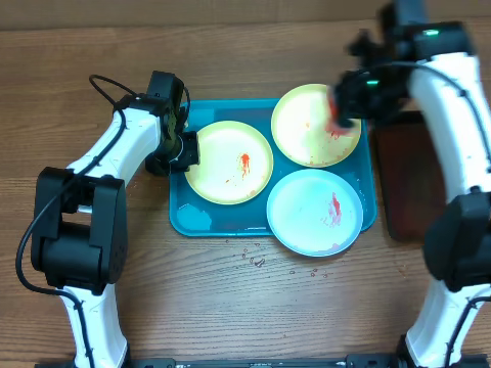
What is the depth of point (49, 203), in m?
0.51
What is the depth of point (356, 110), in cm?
71.5
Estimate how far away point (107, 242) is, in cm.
50.6
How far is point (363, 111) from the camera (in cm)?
72.2
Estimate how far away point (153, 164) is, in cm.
86.0
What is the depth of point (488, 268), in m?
0.51
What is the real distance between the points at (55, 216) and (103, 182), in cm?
6.5
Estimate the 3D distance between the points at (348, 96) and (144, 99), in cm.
30.9
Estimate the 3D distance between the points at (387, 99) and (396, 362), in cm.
39.7
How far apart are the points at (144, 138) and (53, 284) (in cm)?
21.9
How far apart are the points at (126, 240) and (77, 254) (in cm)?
6.3
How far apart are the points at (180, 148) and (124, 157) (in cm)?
26.2
